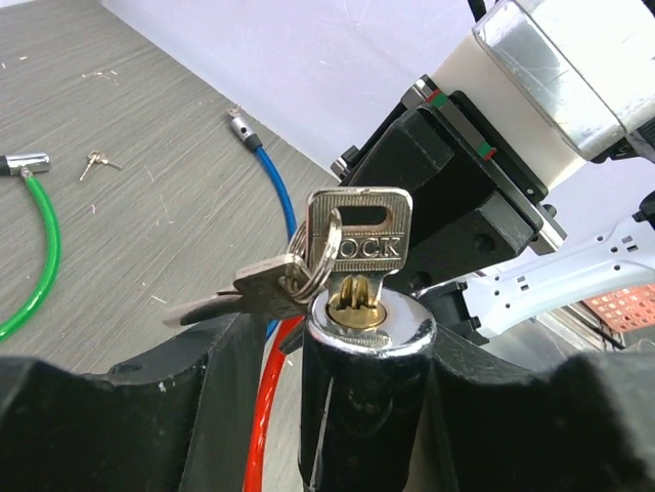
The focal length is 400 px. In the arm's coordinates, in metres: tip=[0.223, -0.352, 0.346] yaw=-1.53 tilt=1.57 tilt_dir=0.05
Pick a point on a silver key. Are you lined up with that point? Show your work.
Silver key: at (374, 250)
Going straight down, the gripper lands at: (163, 463)
Offset right in the picture ≈ -0.013 m (as if seen from straight overhead; perspective puts the point's pixel right of the landing spot)
Offset up in the picture ≈ -0.023 m (as if seen from straight overhead; perspective puts the point's pixel above the landing spot)
Picture right, in the arm's axes = (cos(yaw), sin(yaw)) = (cos(-1.53), sin(-1.53)) = (0.041, -0.999)
Picture up, in the arm's axes = (-sin(yaw), cos(yaw)) = (0.999, 0.041)
Move = offset right * picture right + offset up * picture up = -0.013 * (0.041, -0.999) + (-0.023) * (0.999, 0.041) = (-0.024, 0.012) m
New position = tip + move = (0.223, -0.352) + (-0.024, 0.012) = (0.199, -0.340) m
Distance to move = sqrt((-0.024)^2 + 0.012^2) = 0.027 m
Lined up (within 0.02 m)? 0.027 >= 0.02, so no
